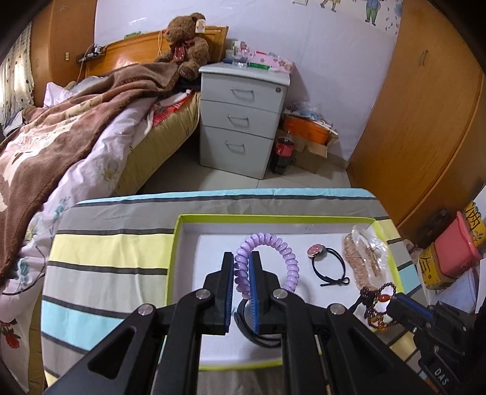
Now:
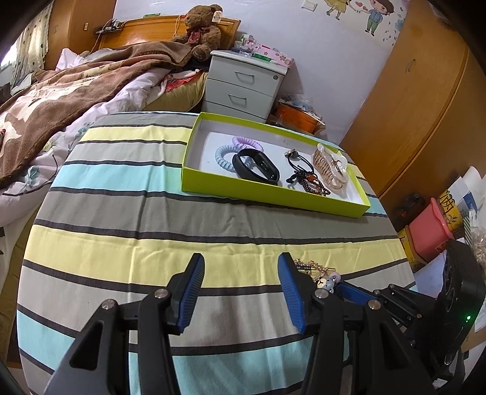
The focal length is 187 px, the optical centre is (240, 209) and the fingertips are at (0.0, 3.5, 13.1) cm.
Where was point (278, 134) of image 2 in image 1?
[297, 223]
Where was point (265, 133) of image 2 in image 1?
[281, 225]
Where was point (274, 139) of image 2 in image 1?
[293, 228]
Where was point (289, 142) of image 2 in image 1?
[312, 227]
